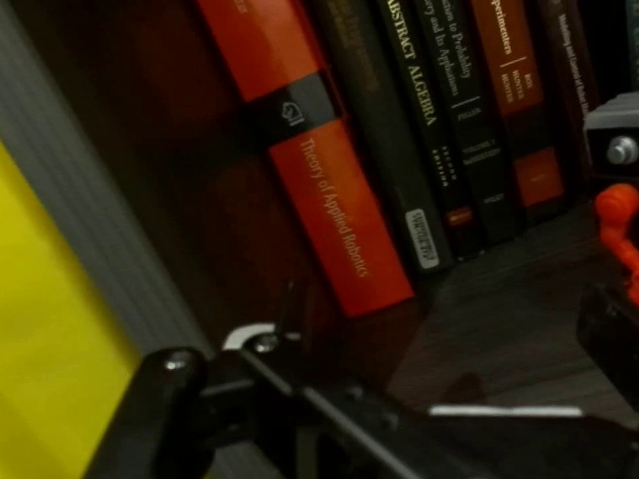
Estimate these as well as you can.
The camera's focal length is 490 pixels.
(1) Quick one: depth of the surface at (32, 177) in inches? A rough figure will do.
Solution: I'd estimate 6 inches.
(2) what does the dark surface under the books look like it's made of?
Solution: wood, or something wood-look
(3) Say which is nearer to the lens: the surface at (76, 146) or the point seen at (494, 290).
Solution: That's the surface at (76, 146).
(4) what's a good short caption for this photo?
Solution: robot gripper reaching toward a bookshelf
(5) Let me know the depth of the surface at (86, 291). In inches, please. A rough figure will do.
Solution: 9 inches, roughly.
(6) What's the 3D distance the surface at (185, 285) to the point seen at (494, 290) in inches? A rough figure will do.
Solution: It comes to 8 inches.
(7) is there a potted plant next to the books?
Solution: no, there isn't one
